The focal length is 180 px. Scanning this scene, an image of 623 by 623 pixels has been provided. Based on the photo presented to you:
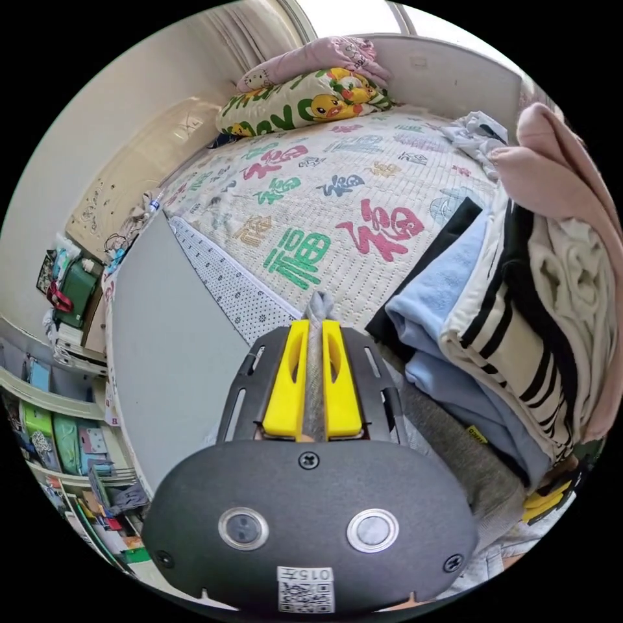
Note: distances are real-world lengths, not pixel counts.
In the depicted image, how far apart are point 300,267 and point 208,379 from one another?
8.77 inches

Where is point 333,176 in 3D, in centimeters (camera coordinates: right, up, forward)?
(4.5, 31.5, 33.4)

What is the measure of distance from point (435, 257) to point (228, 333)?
305mm

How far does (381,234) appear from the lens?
0.25 meters

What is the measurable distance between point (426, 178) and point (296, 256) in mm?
325

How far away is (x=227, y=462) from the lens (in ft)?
0.14

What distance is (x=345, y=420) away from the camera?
0.06 meters

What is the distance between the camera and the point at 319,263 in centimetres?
26.2

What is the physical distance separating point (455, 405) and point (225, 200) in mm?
648

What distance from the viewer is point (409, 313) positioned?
15.9 centimetres

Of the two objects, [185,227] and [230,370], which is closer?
[230,370]

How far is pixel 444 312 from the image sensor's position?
0.470 feet

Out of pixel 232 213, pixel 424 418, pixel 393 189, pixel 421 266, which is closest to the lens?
pixel 424 418

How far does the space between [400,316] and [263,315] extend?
7.01 inches

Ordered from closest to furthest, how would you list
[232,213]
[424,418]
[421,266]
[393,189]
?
[424,418], [421,266], [393,189], [232,213]

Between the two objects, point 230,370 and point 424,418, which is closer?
point 424,418

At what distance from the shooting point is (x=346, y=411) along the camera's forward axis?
67 millimetres

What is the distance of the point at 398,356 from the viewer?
0.587 feet

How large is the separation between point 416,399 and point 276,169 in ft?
2.00

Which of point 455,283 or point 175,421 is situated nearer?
point 455,283

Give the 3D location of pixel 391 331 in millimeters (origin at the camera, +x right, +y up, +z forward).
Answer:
(84, -15, 186)

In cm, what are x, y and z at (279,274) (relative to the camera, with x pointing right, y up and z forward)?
(-5.4, 6.7, 27.7)

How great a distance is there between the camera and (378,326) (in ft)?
0.64
